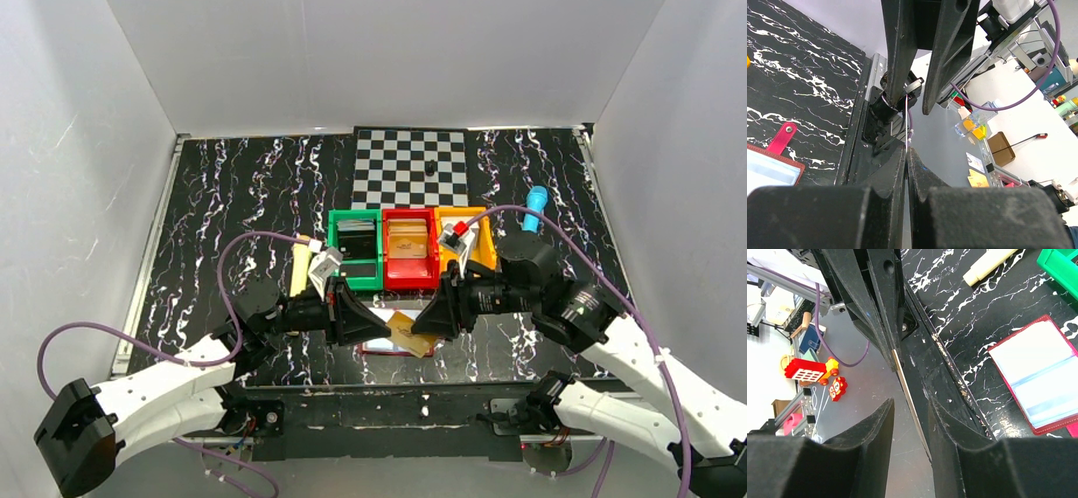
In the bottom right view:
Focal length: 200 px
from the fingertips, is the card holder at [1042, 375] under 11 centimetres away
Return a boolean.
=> False
